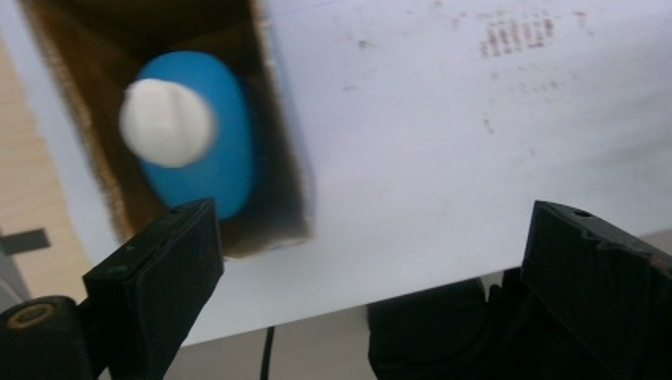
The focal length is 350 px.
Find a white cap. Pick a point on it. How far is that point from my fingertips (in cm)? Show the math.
Where the fingertips would meet: pixel (365, 213), depth ≈ 11.4 cm
White cap: pixel (167, 117), depth ≈ 13.5 cm
Forward = object depth - fingertip depth = 13.5 - 11.4 = 2.1 cm
Right of the fingertips ≈ -7.6 cm
Down from the fingertips ≈ -3.6 cm
Distance = sqrt(forward^2 + right^2 + down^2) = sqrt(2.1^2 + (-7.6)^2 + (-3.6)^2) = 8.7 cm
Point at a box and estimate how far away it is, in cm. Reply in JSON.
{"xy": [102, 37], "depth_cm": 19.6}
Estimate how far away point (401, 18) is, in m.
0.315
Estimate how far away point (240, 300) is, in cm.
36.0
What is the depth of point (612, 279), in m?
0.066
